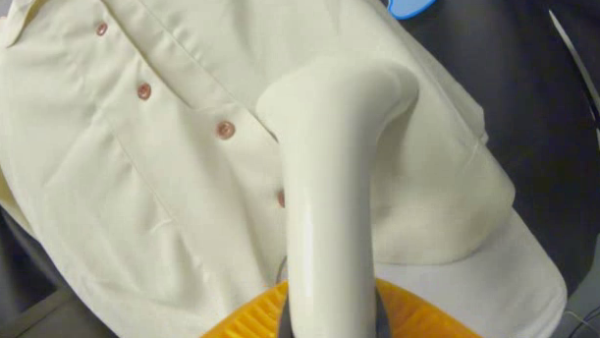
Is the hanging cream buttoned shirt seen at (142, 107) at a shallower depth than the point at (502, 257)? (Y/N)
N
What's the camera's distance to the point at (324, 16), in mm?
The point at (324, 16) sits about 214 mm away.
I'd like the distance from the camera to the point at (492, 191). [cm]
19.2 cm from the camera.
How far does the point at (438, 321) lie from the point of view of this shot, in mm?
About 97 mm from the camera.
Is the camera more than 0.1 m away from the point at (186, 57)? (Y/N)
Y
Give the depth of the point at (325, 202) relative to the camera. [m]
0.127 m or so.
